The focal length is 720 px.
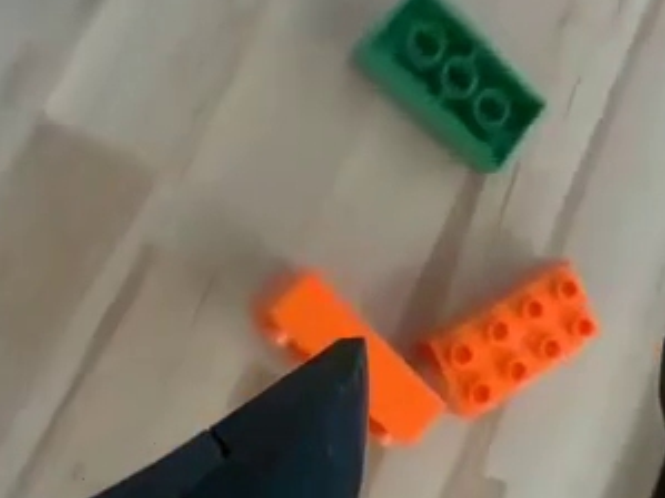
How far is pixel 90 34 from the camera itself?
0.24m

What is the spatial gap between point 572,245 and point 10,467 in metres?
0.21

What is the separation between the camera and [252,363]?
9.88 inches

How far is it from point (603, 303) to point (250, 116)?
16.1cm

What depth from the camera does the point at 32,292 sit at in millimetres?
233

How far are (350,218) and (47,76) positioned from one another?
0.10 metres

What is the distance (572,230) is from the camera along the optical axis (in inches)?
11.21

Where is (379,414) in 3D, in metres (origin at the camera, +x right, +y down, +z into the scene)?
(0.016, 0.053, 0.230)

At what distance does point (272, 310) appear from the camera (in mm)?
222

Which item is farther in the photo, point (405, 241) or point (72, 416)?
point (405, 241)

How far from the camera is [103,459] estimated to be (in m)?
0.24

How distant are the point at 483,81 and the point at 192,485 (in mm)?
217

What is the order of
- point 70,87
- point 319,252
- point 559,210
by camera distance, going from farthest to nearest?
point 559,210, point 319,252, point 70,87

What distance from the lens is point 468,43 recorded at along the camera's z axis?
248 millimetres

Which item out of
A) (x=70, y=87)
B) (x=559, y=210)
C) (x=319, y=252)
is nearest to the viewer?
(x=70, y=87)

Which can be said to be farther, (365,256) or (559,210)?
(559,210)

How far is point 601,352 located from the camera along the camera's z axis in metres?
0.29

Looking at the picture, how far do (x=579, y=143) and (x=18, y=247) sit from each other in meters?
0.20

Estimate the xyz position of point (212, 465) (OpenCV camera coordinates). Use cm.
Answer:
(-1.1, 2.0, 7.0)

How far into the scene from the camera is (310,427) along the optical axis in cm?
7.8

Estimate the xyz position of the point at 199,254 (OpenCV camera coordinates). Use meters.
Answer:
(-0.042, 0.002, 0.246)

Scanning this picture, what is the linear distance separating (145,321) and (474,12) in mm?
163

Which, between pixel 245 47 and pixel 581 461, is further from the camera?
pixel 581 461
